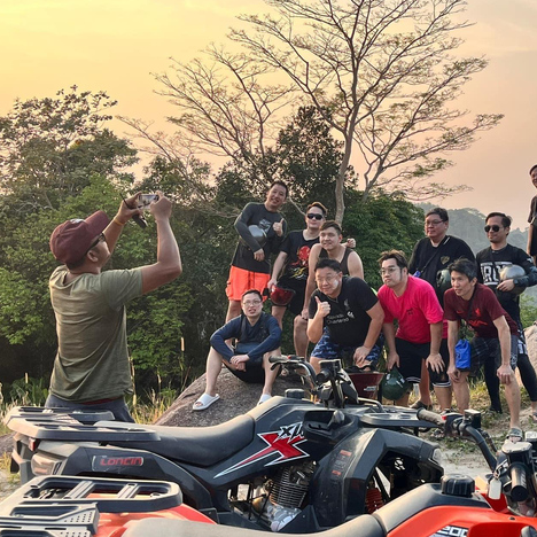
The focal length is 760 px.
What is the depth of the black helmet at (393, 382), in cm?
732.8
